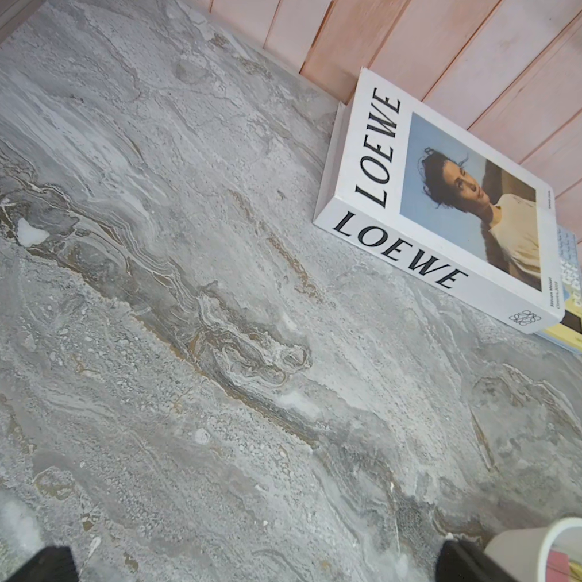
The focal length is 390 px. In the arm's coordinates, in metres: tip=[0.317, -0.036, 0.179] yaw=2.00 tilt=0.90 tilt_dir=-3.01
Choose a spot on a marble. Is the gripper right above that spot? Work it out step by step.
Marble: pixel (64, 340)
Spot straight below the gripper: (162, 525)
Gap right in the picture ≈ -0.073 m
Gap up in the picture ≈ 0.105 m
Picture right, in the arm's axes = (cos(yaw), sin(yaw)) = (cos(2.00), sin(2.00)) = (-0.416, 0.909)
Picture up, in the arm's axes = (-sin(yaw), cos(yaw)) = (-0.909, -0.416)
Move = gap right × picture right + gap up × picture up = -0.073 × (-0.416, 0.909) + 0.105 × (-0.909, -0.416) = (-0.065, -0.110) m
Goal = tip + move = (0.317, -0.036) + (-0.065, -0.110) = (0.252, -0.146) m
Distance to move = √((-0.065)² + (-0.110)²) = 0.128 m
Lined up (within 0.02 m)? 0.128 ≥ 0.02, so no
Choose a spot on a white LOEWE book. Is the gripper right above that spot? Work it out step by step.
White LOEWE book: pixel (424, 196)
Spot straight below the gripper: (162, 525)
Gap right in the picture ≈ 0.214 m
Gap up in the picture ≈ 0.264 m
Picture right, in the arm's axes = (cos(yaw), sin(yaw)) = (cos(2.00), sin(2.00)) = (-0.416, 0.909)
Picture up, in the arm's axes = (-sin(yaw), cos(yaw)) = (-0.909, -0.416)
Move = gap right × picture right + gap up × picture up = 0.214 × (-0.416, 0.909) + 0.264 × (-0.909, -0.416) = (-0.329, 0.085) m
Goal = tip + move = (0.317, -0.036) + (-0.329, 0.085) = (-0.012, 0.049) m
Distance to move = √((-0.329)² + 0.085²) = 0.340 m
Lined up (within 0.02 m)? 0.340 ≥ 0.02, so no
